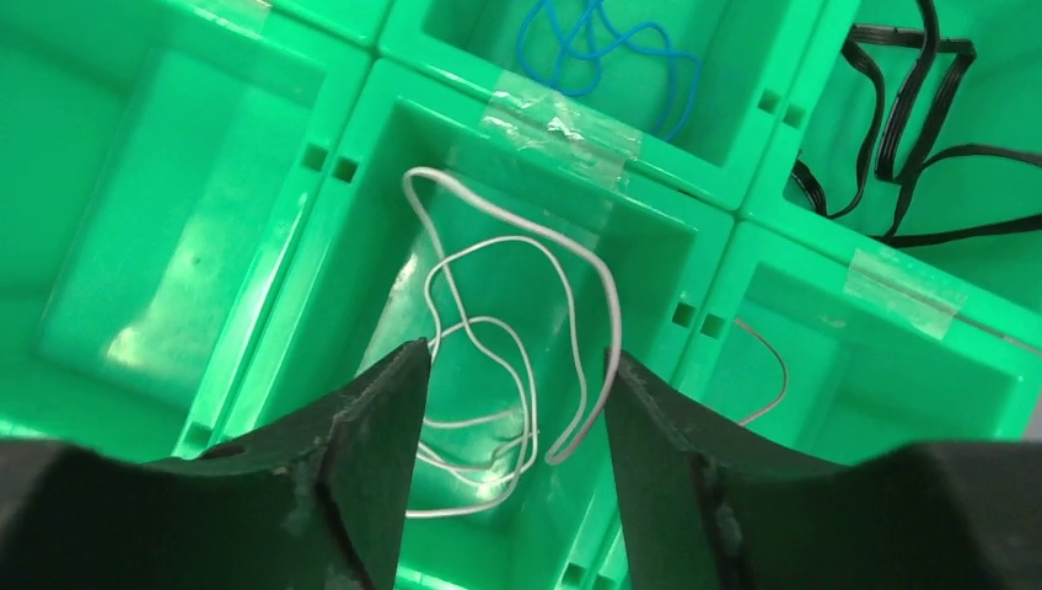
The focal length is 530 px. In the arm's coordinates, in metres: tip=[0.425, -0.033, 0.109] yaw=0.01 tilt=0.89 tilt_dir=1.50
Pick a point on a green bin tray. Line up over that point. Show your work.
Green bin tray: at (349, 310)
Where the gripper would land: (498, 334)
Gap right in the picture: about -0.058 m
Gap up in the picture: about 0.012 m
Picture right, in the arm's axes = (cos(yaw), sin(yaw)) = (cos(0.01), sin(0.01)) = (1.000, 0.010)
Picture up, in the arm's axes = (-sin(yaw), cos(yaw)) = (-0.010, 1.000)
Move = gap right * picture right + gap up * picture up = -0.058 * (1.000, 0.010) + 0.012 * (-0.010, 1.000) = (-0.058, 0.011) m
Goal = tip + move = (0.425, -0.033) + (-0.058, 0.011) = (0.367, -0.022) m
Distance to move = sqrt((-0.058)^2 + 0.011^2) = 0.059 m
Lined up before moving (within 0.02 m)? 0.059 >= 0.02, so no
